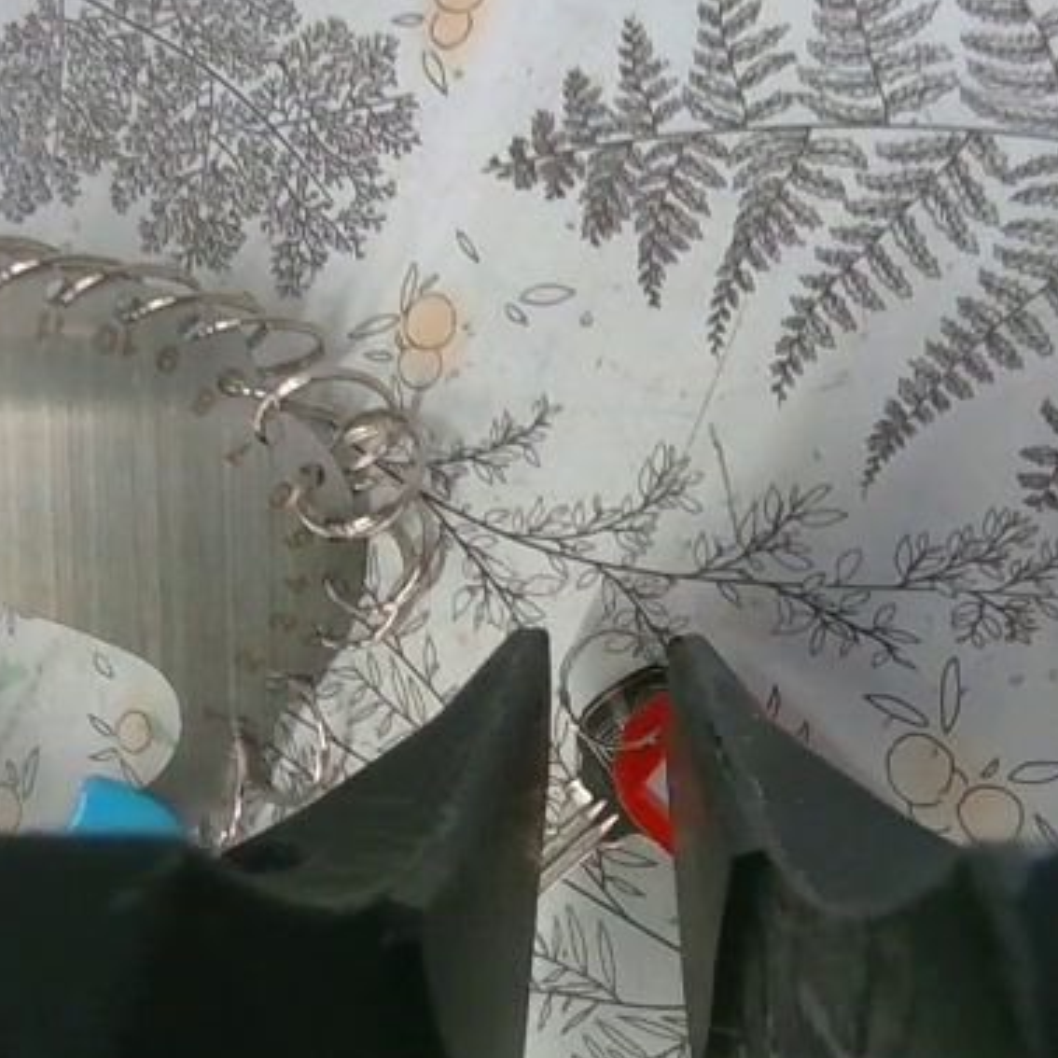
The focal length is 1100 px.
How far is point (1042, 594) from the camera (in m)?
0.143
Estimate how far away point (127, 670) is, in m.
0.202
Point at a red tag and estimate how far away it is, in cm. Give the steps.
Position in the image: (642, 734)
Edge pixels: (639, 707), (644, 833)
Apparent size = sqrt((644 - 639)^2 + (833 - 707)^2) = 126 px
Physical size: about 1.8 cm
Distance from the camera = focal length * physical size / apparent size = 1100 * 1.8 / 126 = 15.7 cm
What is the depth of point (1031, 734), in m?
0.142
